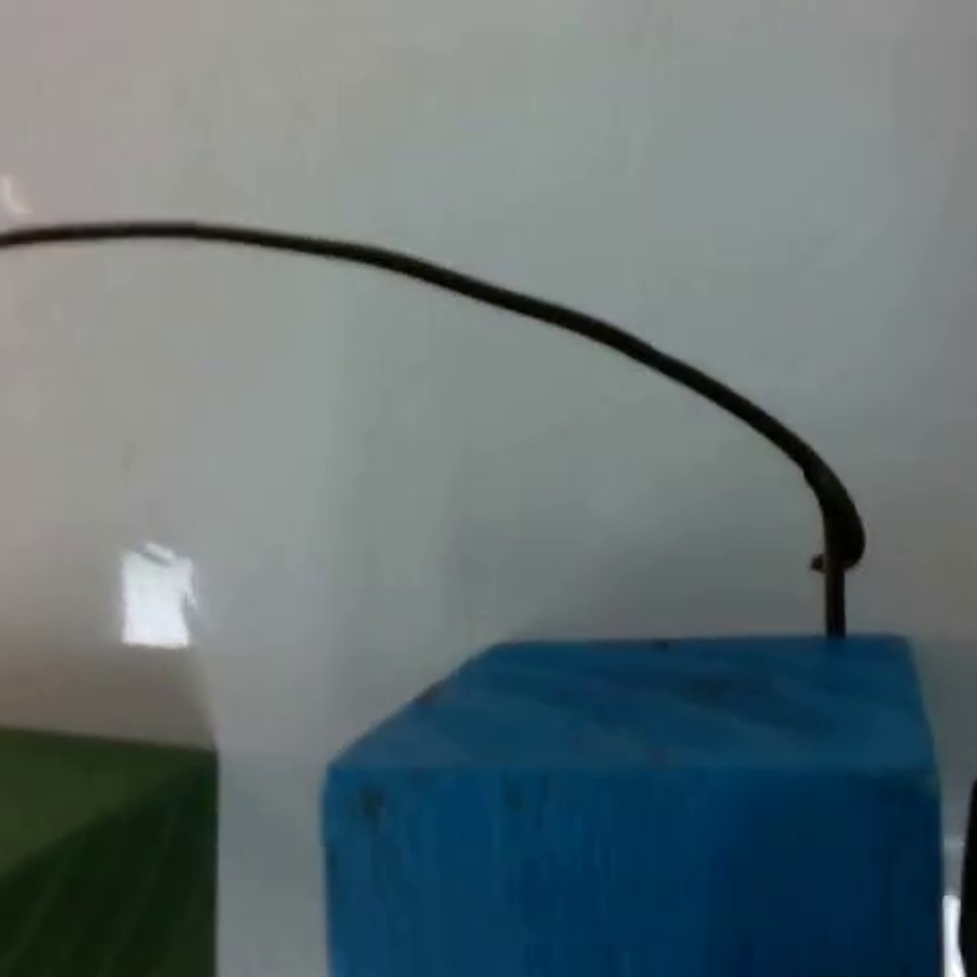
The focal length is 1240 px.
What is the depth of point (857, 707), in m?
0.113
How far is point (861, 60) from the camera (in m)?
0.137
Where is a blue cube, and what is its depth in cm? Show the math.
Location: (636, 802)
Endpoints: (324, 807), (939, 807)
Apparent size = 939 − 324 = 615 px
True size ≈ 4.9 cm
Distance = focal length × true size / apparent size = 1240 × 4.9 / 615 = 9.9 cm
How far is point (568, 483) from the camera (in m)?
0.148
